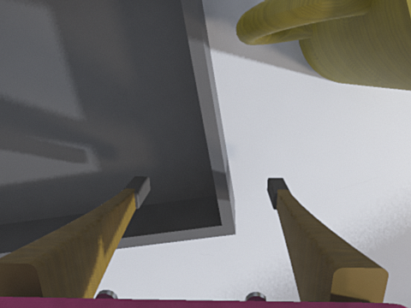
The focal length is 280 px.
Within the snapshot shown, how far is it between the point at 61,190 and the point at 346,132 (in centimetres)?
19.3

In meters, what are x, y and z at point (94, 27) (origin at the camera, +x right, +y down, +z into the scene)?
(-0.064, -0.073, 0.163)

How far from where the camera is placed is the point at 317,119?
0.556 ft

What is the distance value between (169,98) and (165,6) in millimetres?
50

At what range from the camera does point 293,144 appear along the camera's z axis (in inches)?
6.89

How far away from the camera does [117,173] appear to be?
0.618ft

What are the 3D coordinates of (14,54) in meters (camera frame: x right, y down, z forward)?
(-0.114, -0.059, 0.172)

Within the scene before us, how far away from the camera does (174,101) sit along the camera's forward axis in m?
0.17

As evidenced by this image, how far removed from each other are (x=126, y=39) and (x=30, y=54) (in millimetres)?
59

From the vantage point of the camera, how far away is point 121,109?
0.577 ft

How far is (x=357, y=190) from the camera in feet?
0.59

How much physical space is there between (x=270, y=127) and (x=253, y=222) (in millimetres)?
68

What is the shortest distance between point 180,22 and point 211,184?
100 mm

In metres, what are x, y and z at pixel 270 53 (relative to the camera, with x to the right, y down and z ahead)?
(0.038, -0.059, 0.161)

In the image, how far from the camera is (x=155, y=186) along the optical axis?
189 millimetres

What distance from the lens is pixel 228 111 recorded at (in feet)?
0.57

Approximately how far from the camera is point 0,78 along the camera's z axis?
0.581 ft
